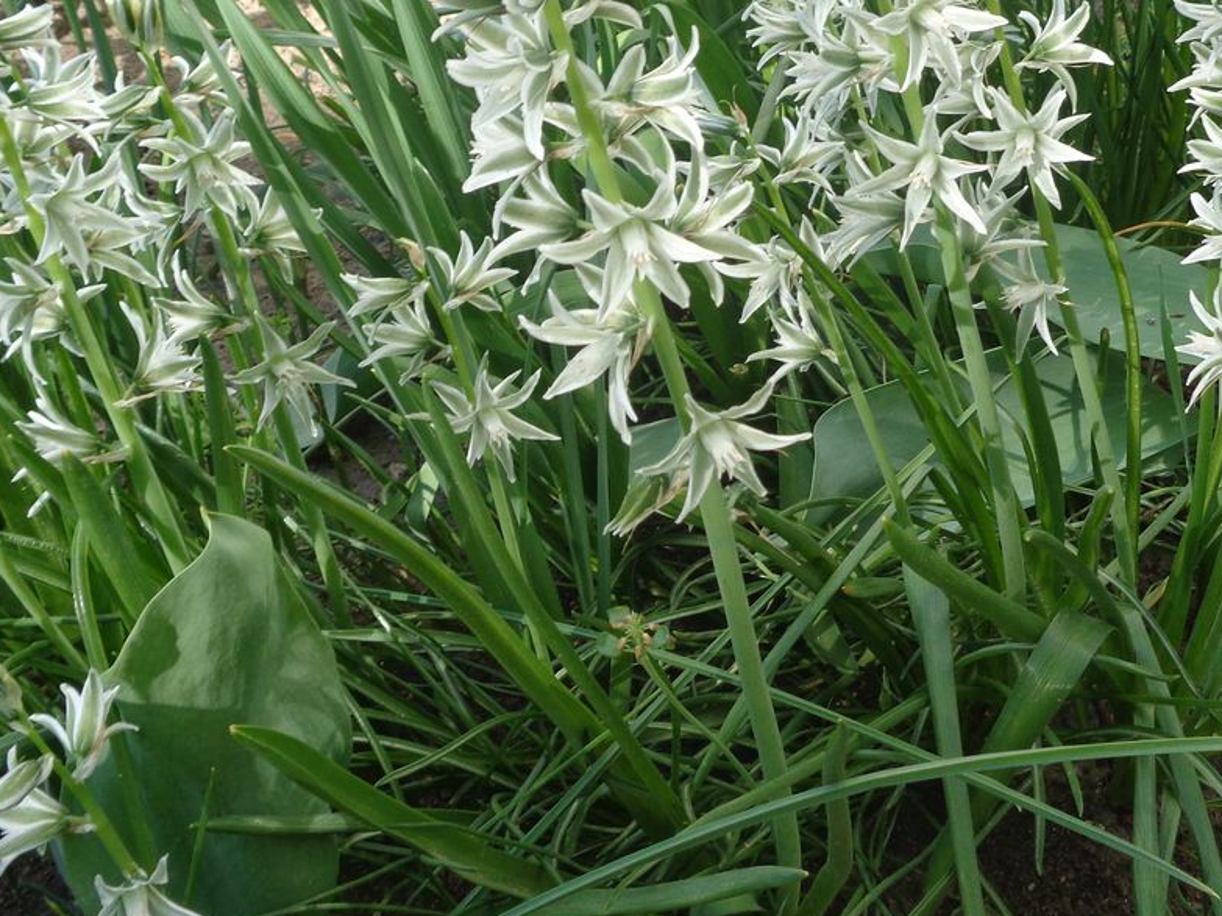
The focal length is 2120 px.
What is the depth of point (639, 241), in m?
0.617
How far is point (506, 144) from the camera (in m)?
0.613
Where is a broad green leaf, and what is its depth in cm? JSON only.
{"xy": [209, 773], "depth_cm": 75.4}
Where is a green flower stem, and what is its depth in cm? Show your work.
Location: (712, 506)
Opposite edges: (554, 2), (798, 866)
Size in the image = √((798 − 554)² + (866 − 2)²) = 898 px
Physical size ≈ 30.2 cm
Depth = focal length × physical size / size in the image = 2120 × 30.2 / 898 = 71.3 cm
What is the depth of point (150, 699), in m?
0.733
